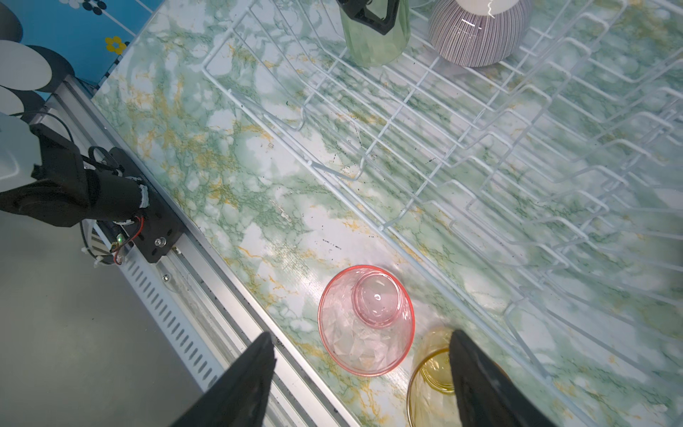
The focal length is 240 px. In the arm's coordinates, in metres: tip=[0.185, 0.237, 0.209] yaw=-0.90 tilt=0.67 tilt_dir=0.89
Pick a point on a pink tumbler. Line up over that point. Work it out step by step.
Pink tumbler: pixel (369, 314)
Spot straight below the gripper: (387, 284)
Error right in the picture ~ -0.023 m
Error up in the picture ~ -0.033 m
Picture right, in the arm's axes = (cos(yaw), sin(yaw)) = (cos(-0.90), sin(-0.90)) = (0.622, -0.783)
Picture up, in the arm's axes = (-sin(yaw), cos(yaw)) = (0.783, 0.622)
Move = error right * picture right + error up * picture up = -0.023 * (0.622, -0.783) + (-0.033) * (0.783, 0.622) = (-0.040, -0.003) m
New position = tip + move = (0.185, 0.237) + (-0.040, -0.003) = (0.145, 0.234) m
Distance to move = sqrt((-0.040)**2 + (-0.003)**2) = 0.040 m
Already lined up (within 0.02 m)? 0.040 >= 0.02, so no
